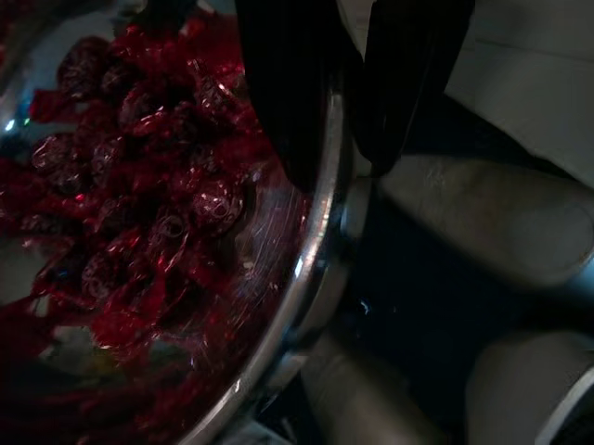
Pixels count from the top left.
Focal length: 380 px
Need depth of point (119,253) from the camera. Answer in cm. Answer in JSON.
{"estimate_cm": 14.2}
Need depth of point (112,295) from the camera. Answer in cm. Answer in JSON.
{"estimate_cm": 14.3}
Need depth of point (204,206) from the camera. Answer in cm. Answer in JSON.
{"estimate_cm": 14.0}
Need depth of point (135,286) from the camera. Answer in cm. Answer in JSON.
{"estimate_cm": 14.0}
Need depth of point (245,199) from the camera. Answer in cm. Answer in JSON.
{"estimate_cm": 14.1}
